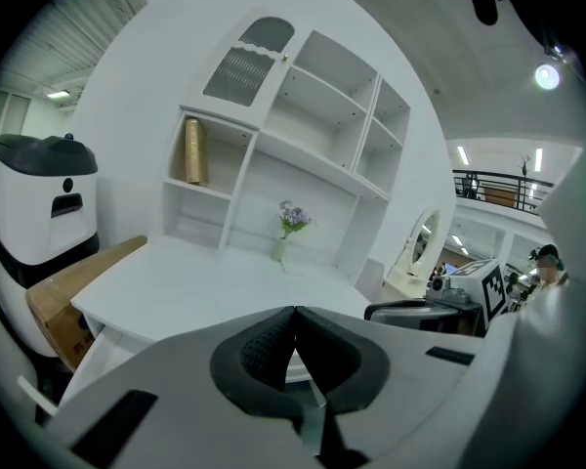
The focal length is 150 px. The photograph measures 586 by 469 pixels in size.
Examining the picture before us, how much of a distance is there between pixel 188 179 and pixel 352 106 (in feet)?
2.535

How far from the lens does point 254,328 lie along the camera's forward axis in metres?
0.073

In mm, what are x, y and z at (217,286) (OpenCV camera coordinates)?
(-236, 163, 417)

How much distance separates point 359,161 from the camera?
0.875 metres

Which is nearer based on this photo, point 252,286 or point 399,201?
point 252,286

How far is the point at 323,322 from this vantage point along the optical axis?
3.18 inches

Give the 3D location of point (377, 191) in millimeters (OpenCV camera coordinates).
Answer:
(427, -216, 673)

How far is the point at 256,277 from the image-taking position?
560mm

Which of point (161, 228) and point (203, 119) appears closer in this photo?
point (203, 119)

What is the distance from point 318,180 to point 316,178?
17 mm

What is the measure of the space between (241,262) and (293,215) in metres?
0.312

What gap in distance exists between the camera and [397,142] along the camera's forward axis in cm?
63.9

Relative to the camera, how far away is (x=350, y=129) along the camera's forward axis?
65.7cm

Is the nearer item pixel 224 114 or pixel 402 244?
pixel 224 114

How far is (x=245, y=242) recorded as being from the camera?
0.790 meters

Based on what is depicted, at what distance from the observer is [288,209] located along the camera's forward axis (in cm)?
67.6

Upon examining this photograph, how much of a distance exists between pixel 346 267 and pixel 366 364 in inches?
36.61
